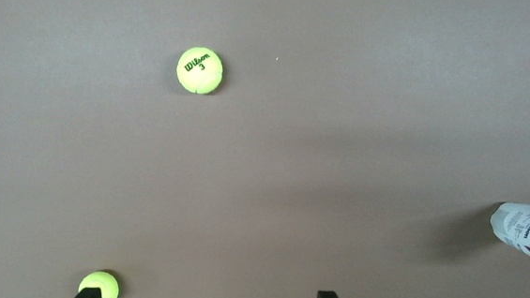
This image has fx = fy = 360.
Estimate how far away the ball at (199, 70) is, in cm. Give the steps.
Actual size ≈ 6.6 cm
Edges: (199, 47), (199, 93)
Size in the image = 93 − 47 = 46 px
Distance = focal length × actual size / size in the image = 360 × 6.6 / 46 = 51.7 cm
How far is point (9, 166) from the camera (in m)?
0.626
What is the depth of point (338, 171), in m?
0.623
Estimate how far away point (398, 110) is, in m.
0.598
